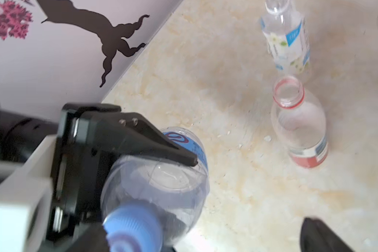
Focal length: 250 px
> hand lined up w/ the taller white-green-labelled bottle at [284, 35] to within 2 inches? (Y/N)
N
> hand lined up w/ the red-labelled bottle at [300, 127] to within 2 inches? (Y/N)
N
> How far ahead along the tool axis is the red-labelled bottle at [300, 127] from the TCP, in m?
0.180 metres
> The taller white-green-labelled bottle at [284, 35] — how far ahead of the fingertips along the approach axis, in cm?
27.5 centimetres
